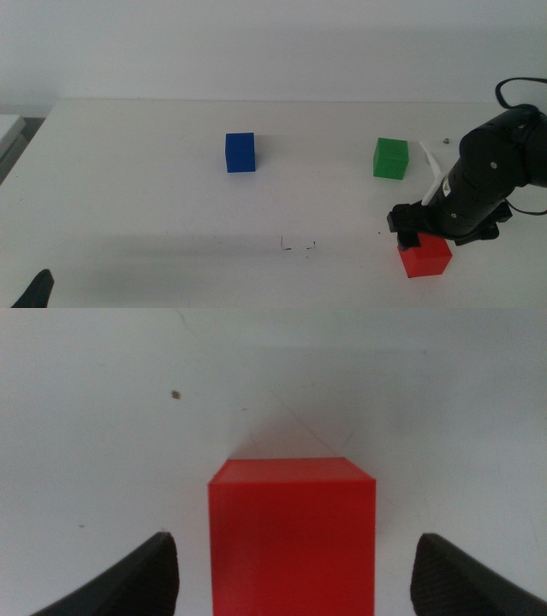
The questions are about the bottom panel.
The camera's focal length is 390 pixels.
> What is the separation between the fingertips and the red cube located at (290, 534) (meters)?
The gap from the gripper tips to the red cube located at (290, 534) is around 0.009 m.
